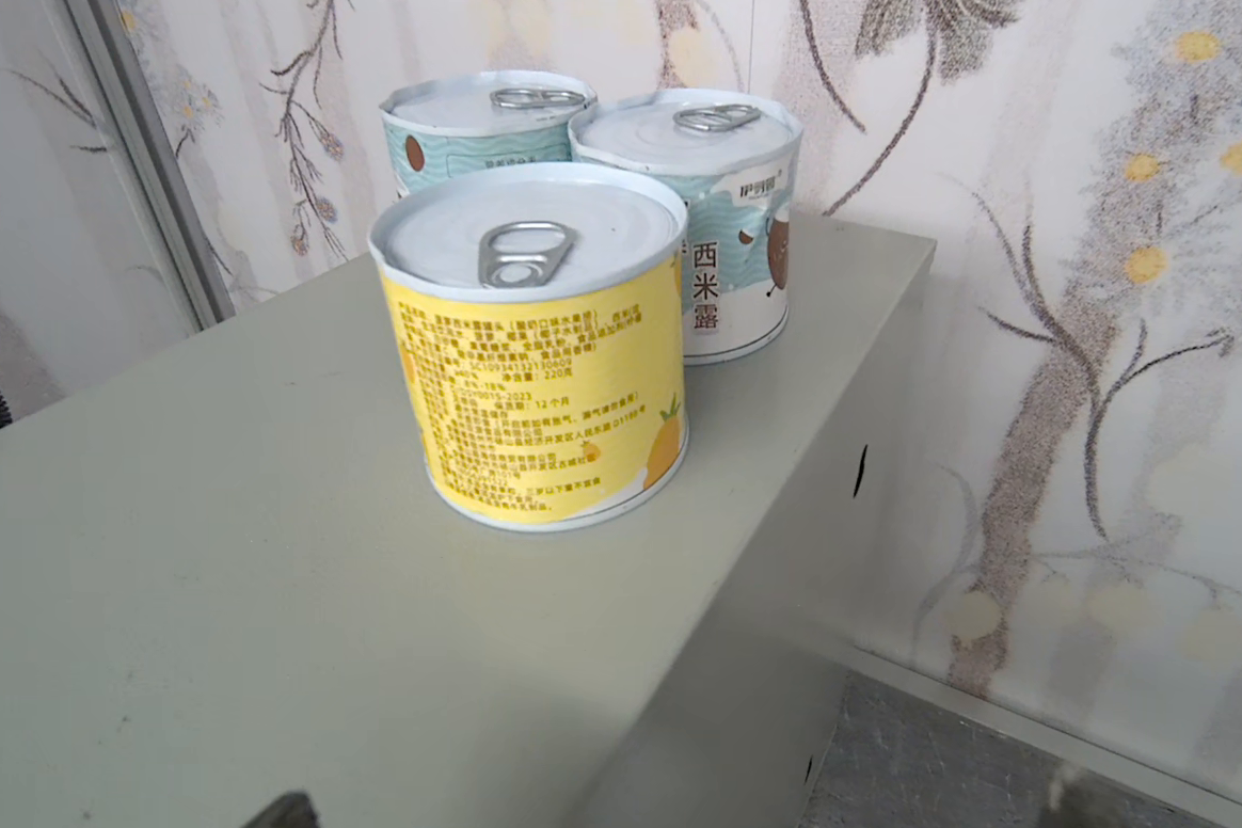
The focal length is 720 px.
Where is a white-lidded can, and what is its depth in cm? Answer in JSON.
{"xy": [719, 143], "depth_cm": 22.5}
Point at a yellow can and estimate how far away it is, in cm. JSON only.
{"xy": [527, 258], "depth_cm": 16.1}
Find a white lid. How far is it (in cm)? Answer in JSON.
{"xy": [626, 219], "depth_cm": 18.1}
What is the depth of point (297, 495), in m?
0.19
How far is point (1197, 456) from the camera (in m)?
0.42
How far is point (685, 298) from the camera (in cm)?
22.8
